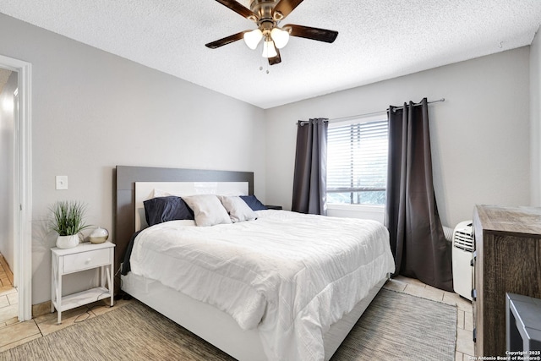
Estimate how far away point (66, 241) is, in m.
2.160
